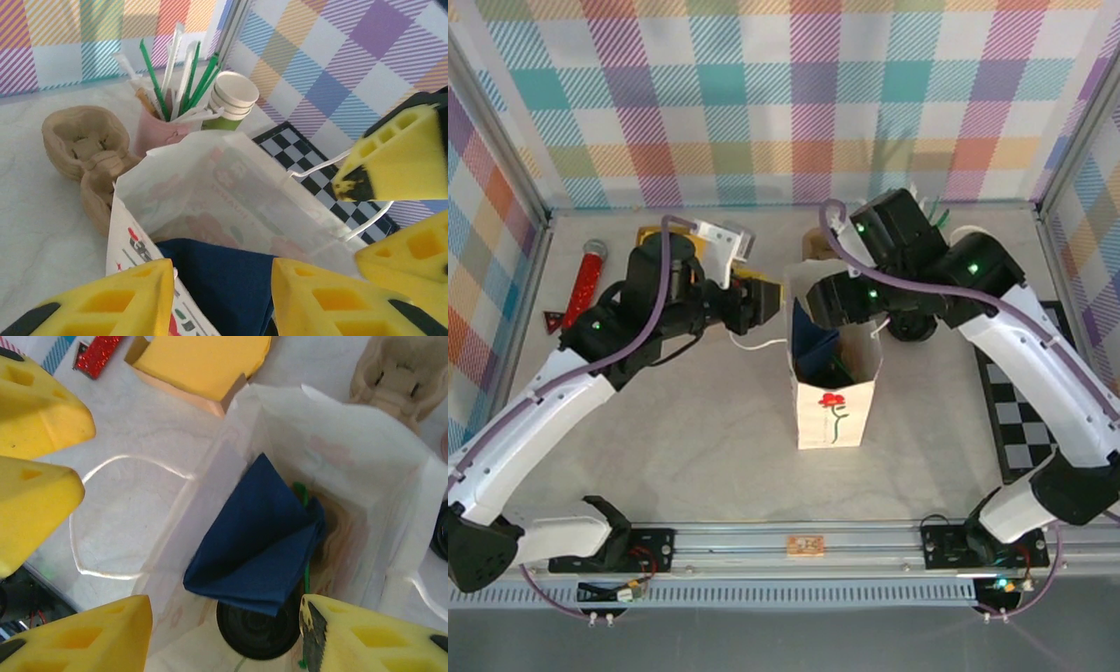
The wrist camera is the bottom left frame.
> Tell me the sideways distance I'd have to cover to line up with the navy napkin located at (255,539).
right by 3 cm
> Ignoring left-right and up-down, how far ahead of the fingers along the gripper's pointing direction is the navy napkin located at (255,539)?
15 cm
